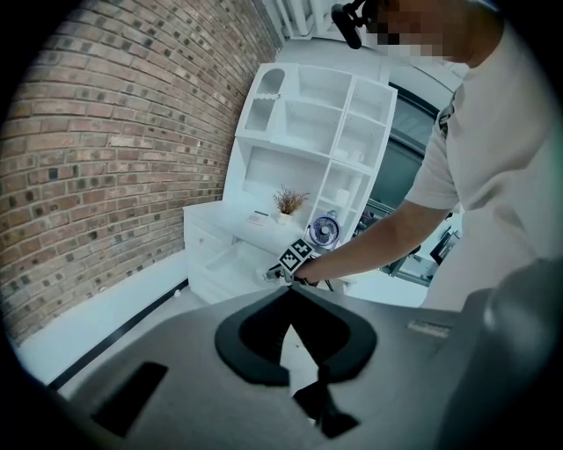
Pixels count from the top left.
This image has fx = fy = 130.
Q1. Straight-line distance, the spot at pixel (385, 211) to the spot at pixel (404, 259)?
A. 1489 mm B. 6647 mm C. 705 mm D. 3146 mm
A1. C.

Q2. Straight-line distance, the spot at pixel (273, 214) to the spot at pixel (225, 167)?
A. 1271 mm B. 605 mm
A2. B.

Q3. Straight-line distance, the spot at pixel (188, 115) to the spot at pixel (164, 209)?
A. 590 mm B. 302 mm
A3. A.

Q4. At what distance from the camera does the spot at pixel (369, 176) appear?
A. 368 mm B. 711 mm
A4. B.

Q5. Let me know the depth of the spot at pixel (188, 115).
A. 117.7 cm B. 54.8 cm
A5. B.

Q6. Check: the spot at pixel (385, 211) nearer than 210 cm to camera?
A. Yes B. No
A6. A.

